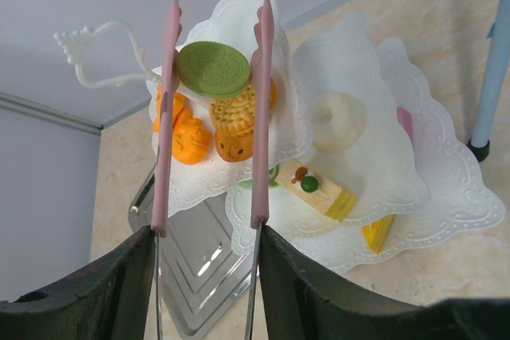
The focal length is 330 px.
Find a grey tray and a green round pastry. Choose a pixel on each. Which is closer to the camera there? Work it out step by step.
Grey tray: at (205, 271), depth ≈ 58.2 cm
Green round pastry: at (211, 65), depth ≈ 15.7 cm
Comparison: 15.7 < 58.2
Answer: green round pastry
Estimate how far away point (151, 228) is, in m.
0.134
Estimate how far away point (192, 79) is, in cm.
15.4
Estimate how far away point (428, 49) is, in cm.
39.2
